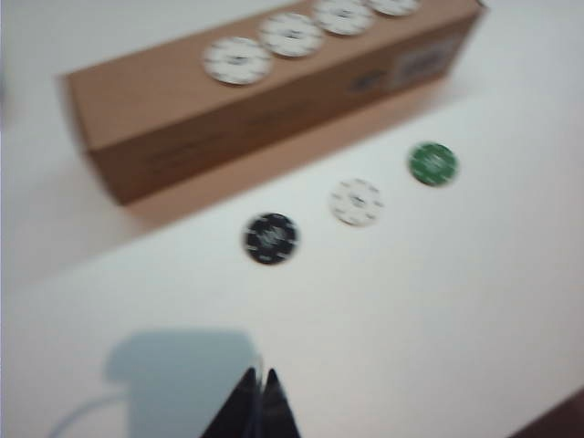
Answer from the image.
Q1. What is the distance between the camera and the rectangular box at (274, 101)?
A1. 276 mm

Q2. What's the actual width across the chip at (432, 164)?
A2. 40 mm

Q3. Guess how far the chip at (432, 164) is from the lens.
A3. 327 mm

